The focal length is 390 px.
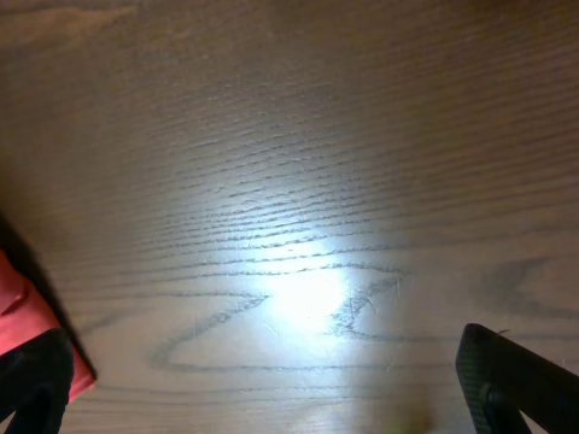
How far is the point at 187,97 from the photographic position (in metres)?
0.21

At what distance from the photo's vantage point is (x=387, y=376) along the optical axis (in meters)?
0.27

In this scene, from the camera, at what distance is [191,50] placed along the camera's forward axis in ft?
0.66

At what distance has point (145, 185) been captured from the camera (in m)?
0.23

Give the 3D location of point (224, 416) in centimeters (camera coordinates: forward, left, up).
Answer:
(30.3, 5.1, -15.6)

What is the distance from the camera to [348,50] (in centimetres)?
19.7

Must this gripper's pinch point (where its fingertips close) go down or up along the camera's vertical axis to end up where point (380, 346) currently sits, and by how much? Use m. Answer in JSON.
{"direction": "down", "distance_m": 0.051}

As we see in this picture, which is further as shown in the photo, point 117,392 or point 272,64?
point 117,392

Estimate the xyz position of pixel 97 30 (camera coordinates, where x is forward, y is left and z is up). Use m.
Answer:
(0.202, 0.103, 0.100)

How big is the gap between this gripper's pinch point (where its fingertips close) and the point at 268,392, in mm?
217

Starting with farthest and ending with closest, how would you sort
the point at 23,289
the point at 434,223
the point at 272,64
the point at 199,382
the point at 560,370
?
the point at 199,382
the point at 23,289
the point at 434,223
the point at 272,64
the point at 560,370

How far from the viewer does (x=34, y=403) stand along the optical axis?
7.9cm

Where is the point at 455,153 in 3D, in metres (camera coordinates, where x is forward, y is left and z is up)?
(0.212, -0.087, 0.033)

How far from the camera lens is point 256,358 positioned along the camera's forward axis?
0.28 m

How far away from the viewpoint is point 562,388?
2.65 inches

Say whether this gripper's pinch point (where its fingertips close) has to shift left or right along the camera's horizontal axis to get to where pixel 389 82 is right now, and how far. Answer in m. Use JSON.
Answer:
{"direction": "right", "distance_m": 0.057}

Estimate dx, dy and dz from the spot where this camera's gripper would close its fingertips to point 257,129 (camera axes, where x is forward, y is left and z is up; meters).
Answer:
(0.120, 0.011, 0.083)

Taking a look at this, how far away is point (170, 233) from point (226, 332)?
8.1cm

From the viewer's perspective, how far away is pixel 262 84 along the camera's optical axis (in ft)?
0.68

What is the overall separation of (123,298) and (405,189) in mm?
200

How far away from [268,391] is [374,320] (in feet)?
0.33

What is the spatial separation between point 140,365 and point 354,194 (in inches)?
8.16

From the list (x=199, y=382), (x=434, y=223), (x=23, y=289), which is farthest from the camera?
(x=199, y=382)

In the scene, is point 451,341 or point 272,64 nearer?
point 272,64

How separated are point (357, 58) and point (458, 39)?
0.05 metres

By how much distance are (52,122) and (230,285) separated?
0.15m

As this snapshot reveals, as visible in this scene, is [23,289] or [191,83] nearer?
[191,83]
